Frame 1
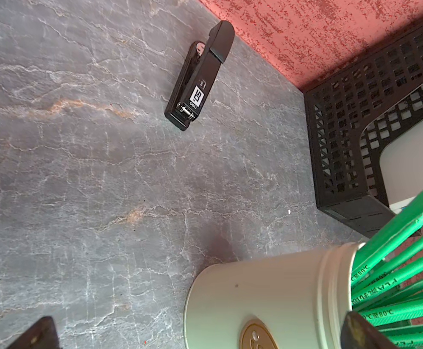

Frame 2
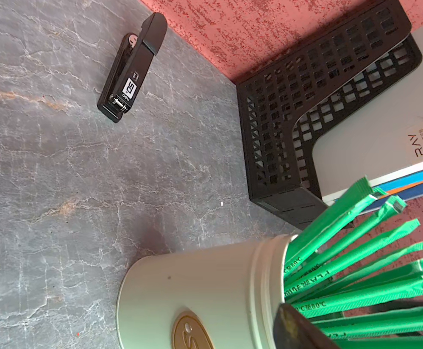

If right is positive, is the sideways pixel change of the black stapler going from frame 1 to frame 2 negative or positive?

Negative.

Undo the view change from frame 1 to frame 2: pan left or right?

Left.

